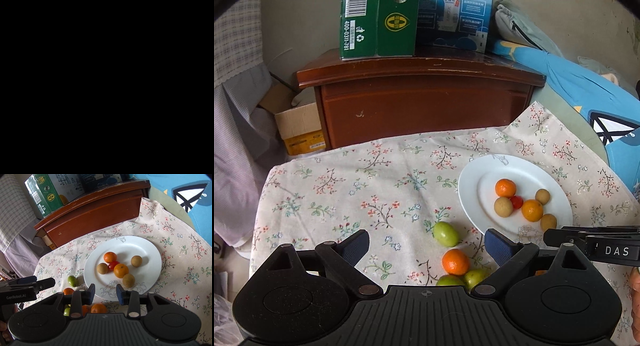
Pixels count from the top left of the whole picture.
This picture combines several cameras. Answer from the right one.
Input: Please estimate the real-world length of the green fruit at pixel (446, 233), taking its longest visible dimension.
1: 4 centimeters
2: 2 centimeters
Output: 1: 4 centimeters
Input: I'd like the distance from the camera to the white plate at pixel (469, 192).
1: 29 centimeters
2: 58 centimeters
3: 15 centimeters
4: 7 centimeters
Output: 1: 29 centimeters
